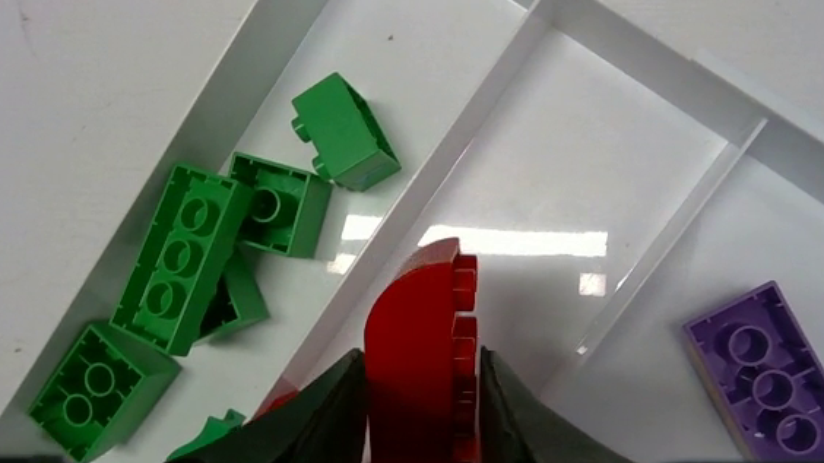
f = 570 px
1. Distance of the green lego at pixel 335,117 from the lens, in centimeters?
19.3
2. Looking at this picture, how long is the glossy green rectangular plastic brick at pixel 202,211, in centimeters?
6.4
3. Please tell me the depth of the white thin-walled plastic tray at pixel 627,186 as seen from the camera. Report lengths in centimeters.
20.9
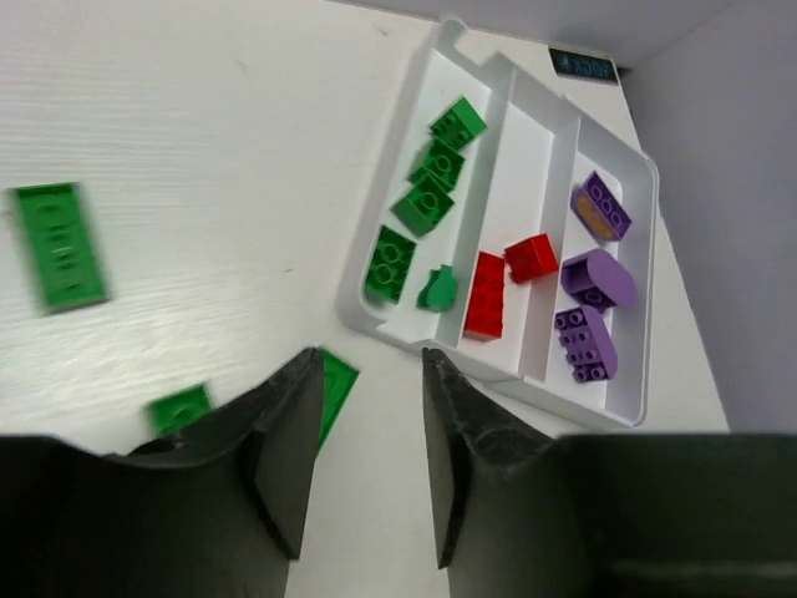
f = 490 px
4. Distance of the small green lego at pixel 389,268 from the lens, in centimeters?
32.5
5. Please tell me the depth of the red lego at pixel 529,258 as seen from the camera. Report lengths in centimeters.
38.6
